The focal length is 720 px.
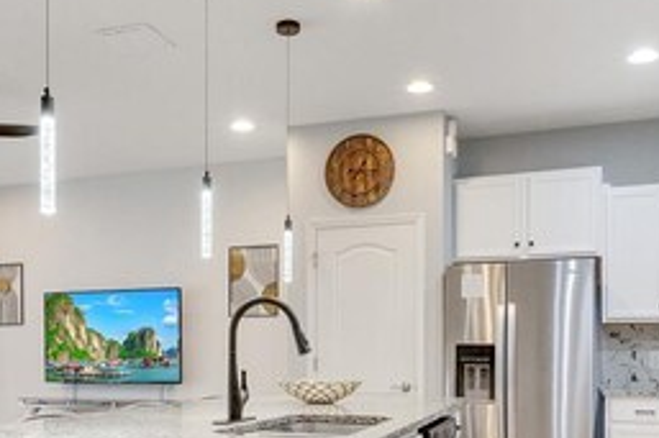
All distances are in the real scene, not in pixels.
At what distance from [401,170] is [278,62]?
1.24 meters

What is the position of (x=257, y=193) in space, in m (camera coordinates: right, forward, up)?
(-0.62, 6.19, 0.18)

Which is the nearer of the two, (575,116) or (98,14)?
(98,14)

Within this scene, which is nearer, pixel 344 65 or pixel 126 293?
pixel 344 65

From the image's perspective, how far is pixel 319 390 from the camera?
3.10 m

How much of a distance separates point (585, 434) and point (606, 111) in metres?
2.10

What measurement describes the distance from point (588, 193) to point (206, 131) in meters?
2.65

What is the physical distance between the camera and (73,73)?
13.8 feet

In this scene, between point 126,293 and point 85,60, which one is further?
point 126,293

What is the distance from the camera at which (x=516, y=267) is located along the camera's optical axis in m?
4.66

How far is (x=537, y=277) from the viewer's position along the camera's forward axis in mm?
4624

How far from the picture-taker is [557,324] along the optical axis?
14.9ft

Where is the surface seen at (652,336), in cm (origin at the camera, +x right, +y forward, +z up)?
(221, 507, -84)

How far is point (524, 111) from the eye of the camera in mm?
4996

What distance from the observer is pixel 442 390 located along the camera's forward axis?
4.65 meters

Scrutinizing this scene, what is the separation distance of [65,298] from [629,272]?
4.70 m

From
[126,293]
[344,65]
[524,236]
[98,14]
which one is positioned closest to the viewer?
[98,14]

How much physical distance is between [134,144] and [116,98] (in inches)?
42.2

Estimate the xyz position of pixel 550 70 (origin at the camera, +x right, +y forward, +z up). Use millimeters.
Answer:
(1207, 4308, 782)

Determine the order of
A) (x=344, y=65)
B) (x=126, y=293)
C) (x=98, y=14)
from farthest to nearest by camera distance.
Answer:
(x=126, y=293) → (x=344, y=65) → (x=98, y=14)

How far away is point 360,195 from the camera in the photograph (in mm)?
4996

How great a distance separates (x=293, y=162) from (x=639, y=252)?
237 centimetres

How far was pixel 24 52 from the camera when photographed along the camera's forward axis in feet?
12.9
